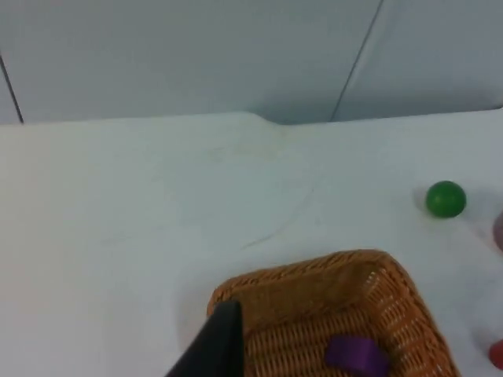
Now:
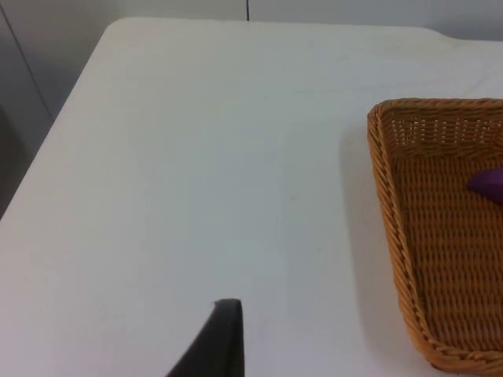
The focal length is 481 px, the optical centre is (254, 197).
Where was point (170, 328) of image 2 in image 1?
out of view
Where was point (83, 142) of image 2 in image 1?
out of view
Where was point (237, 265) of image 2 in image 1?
out of view
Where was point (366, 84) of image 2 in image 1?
[195, 214]
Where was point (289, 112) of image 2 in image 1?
[106, 280]
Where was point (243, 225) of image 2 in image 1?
out of view
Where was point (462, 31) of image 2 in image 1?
[287, 114]
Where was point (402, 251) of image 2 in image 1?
out of view
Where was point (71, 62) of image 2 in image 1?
out of view
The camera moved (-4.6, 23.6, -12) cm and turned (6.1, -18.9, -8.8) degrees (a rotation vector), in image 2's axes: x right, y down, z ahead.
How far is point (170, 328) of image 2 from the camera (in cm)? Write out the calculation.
Match in image 1: out of view, so can't triangulate
Depth by eye ≈ 42.8 cm
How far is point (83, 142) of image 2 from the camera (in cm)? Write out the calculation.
Match in image 1: out of view, so can't triangulate
Depth by eye ≈ 58.8 cm
